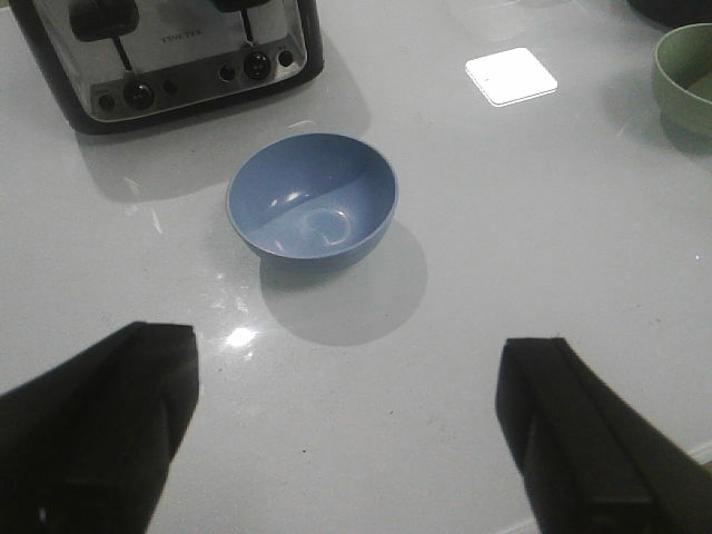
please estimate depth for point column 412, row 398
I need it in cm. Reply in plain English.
The camera sees point column 412, row 398 at a depth of 37.5 centimetres.
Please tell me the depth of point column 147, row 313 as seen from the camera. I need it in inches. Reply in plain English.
The depth of point column 147, row 313 is 16.9 inches.
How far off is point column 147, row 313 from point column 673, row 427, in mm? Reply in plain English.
Going straight from point column 673, row 427 to point column 147, row 313 covers 381 millimetres.
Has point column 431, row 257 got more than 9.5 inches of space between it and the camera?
yep
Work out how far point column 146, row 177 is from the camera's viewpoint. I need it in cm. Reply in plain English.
In camera coordinates, point column 146, row 177 has a depth of 52.4 centimetres.
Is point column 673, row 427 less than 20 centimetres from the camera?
nope
